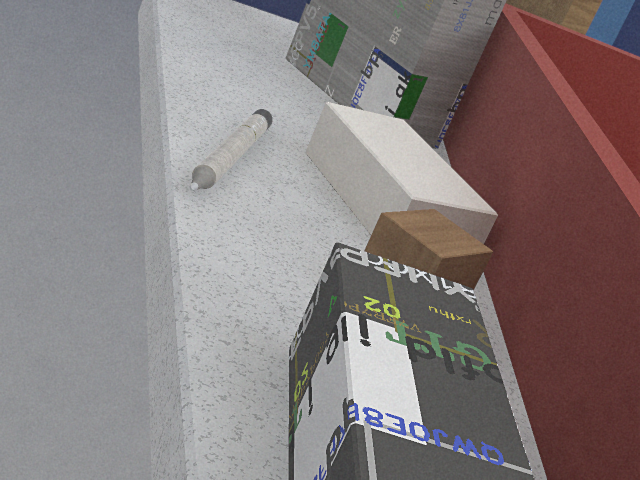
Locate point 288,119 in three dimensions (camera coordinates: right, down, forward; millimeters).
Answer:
(-15, -58, 522)

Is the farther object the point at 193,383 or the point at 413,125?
the point at 413,125

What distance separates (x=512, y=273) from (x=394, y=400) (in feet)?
0.57

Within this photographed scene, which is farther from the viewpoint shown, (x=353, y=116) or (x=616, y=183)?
(x=353, y=116)

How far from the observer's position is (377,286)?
297 mm

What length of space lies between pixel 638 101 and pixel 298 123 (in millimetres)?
202

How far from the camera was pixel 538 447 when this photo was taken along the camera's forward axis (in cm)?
33.4

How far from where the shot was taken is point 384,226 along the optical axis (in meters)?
0.37

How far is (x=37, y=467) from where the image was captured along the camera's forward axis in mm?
1307

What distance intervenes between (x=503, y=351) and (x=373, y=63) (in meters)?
0.21

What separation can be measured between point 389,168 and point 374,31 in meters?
0.15

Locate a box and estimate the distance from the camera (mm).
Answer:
(391, 170), 429 mm

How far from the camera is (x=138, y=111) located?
245.7cm

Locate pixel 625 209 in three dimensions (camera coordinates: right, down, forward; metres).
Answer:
(0.093, -0.009, 0.332)

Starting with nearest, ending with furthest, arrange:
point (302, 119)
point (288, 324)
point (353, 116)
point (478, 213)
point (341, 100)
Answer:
point (288, 324) < point (478, 213) < point (353, 116) < point (302, 119) < point (341, 100)

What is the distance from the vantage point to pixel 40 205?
74.40 inches

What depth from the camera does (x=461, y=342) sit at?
0.29 meters

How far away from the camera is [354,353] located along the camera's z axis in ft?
0.85
